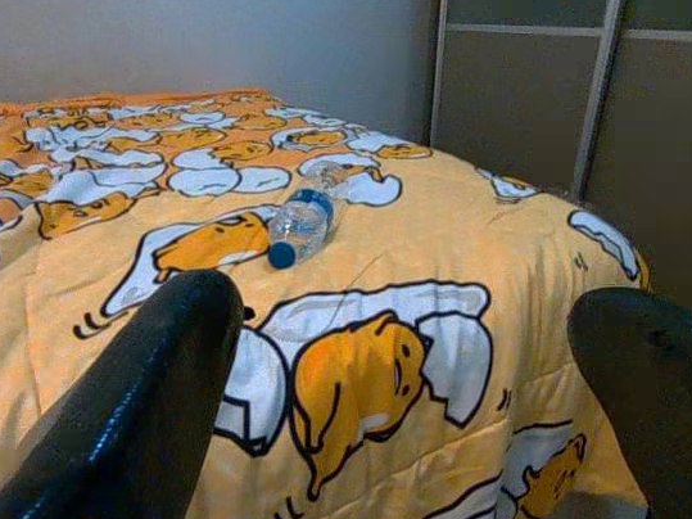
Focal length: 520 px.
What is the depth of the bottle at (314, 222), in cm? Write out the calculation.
Actual size ≈ 6.3 cm
Endpoints: (287, 201), (330, 234)
Size in the image = sqrt((330 - 287)^2 + (234 - 201)^2) = 54 px
Distance from the camera = focal length * actual size / size in the image = 520 * 6.3 / 54 = 60.7 cm
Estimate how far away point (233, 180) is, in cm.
82.1
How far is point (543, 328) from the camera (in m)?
0.604
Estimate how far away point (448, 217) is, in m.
0.688
